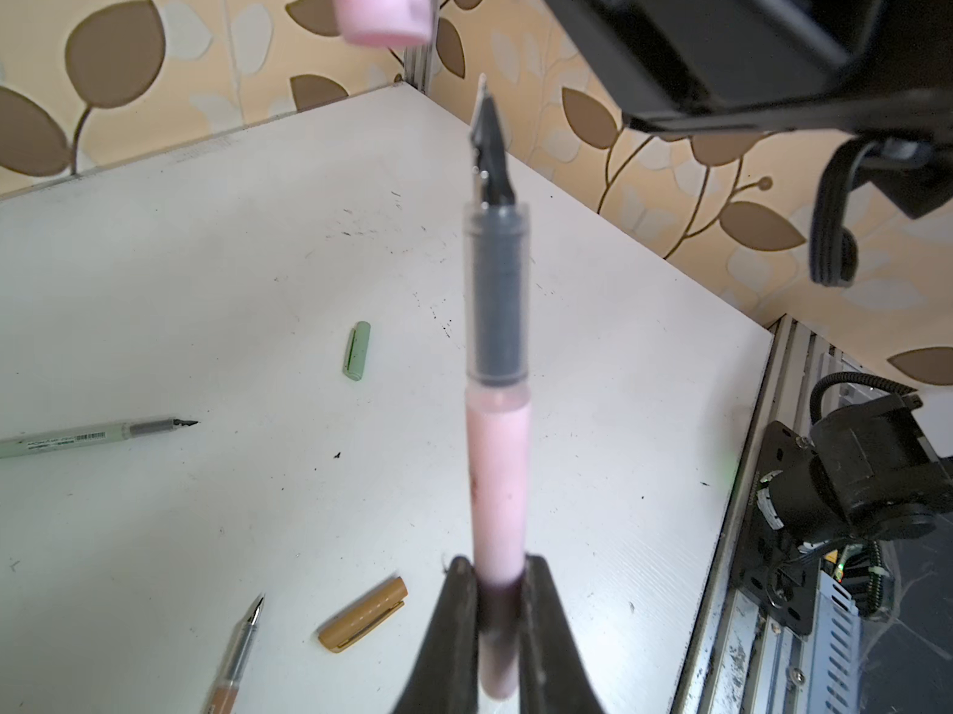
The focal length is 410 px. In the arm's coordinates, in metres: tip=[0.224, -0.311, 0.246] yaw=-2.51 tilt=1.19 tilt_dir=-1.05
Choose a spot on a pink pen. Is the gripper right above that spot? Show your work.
Pink pen: pixel (494, 436)
Going straight down, the gripper lands at: (499, 578)
Error right in the picture ≈ -0.011 m
Error up in the picture ≈ 0.012 m
Picture right, in the arm's axes = (cos(yaw), sin(yaw)) = (cos(-2.51), sin(-2.51)) = (-0.807, -0.590)
Picture up, in the arm's axes = (-sin(yaw), cos(yaw)) = (0.590, -0.807)
Move = error right * picture right + error up * picture up = -0.011 * (-0.807, -0.590) + 0.012 * (0.590, -0.807) = (0.016, -0.003) m
New position = tip + move = (0.224, -0.311) + (0.016, -0.003) = (0.240, -0.314) m
Length of the move = sqrt(0.016^2 + (-0.003)^2) = 0.016 m
Lined up (within 0.02 m)? 0.016 < 0.02, so yes
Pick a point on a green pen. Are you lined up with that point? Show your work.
Green pen: pixel (112, 431)
Going straight down, the gripper lands at: (499, 578)
Error right in the picture ≈ -0.227 m
Error up in the picture ≈ 0.122 m
Picture right, in the arm's axes = (cos(yaw), sin(yaw)) = (cos(-2.51), sin(-2.51)) = (-0.807, -0.590)
Picture up, in the arm's axes = (-sin(yaw), cos(yaw)) = (0.590, -0.807)
Move = error right * picture right + error up * picture up = -0.227 * (-0.807, -0.590) + 0.122 * (0.590, -0.807) = (0.255, 0.035) m
New position = tip + move = (0.224, -0.311) + (0.255, 0.035) = (0.479, -0.276) m
Length of the move = sqrt(0.255^2 + 0.035^2) = 0.257 m
Lined up (within 0.02 m)? 0.257 >= 0.02, so no
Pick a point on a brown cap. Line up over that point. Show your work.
Brown cap: pixel (356, 621)
Going straight down, the gripper lands at: (499, 578)
Error right in the picture ≈ -0.038 m
Error up in the picture ≈ 0.021 m (as if seen from straight overhead; perspective puts the point's pixel below the landing spot)
Picture right, in the arm's axes = (cos(yaw), sin(yaw)) = (cos(-2.51), sin(-2.51)) = (-0.807, -0.590)
Picture up, in the arm's axes = (-sin(yaw), cos(yaw)) = (0.590, -0.807)
Move = error right * picture right + error up * picture up = -0.038 * (-0.807, -0.590) + 0.021 * (0.590, -0.807) = (0.043, 0.005) m
New position = tip + move = (0.224, -0.311) + (0.043, 0.005) = (0.267, -0.306) m
Length of the move = sqrt(0.043^2 + 0.005^2) = 0.043 m
Lined up already (within 0.02 m)? 0.043 >= 0.02, so no
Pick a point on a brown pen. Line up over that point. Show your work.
Brown pen: pixel (226, 689)
Going straight down, the gripper lands at: (499, 578)
Error right in the picture ≈ -0.102 m
Error up in the picture ≈ -0.013 m
Picture right, in the arm's axes = (cos(yaw), sin(yaw)) = (cos(-2.51), sin(-2.51)) = (-0.807, -0.590)
Picture up, in the arm's axes = (-sin(yaw), cos(yaw)) = (0.590, -0.807)
Move = error right * picture right + error up * picture up = -0.102 * (-0.807, -0.590) + (-0.013) * (0.590, -0.807) = (0.075, 0.071) m
New position = tip + move = (0.224, -0.311) + (0.075, 0.071) = (0.299, -0.240) m
Length of the move = sqrt(0.075^2 + 0.071^2) = 0.103 m
Lined up already (within 0.02 m)? 0.103 >= 0.02, so no
